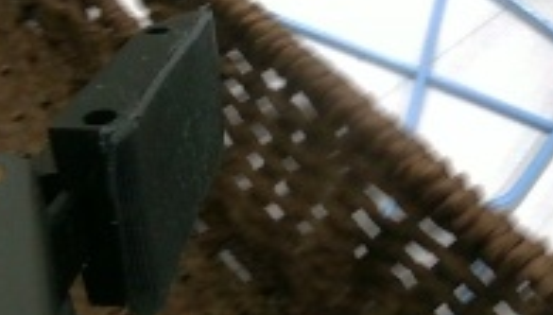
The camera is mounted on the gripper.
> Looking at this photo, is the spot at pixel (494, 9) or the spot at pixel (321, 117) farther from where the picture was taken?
The spot at pixel (494, 9).
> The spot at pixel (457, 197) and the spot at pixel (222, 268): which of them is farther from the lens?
The spot at pixel (222, 268).
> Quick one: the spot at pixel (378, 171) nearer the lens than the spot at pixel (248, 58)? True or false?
True.
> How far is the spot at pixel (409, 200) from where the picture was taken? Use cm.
12.6 centimetres.
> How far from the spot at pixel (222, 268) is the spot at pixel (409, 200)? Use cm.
11.9 centimetres.
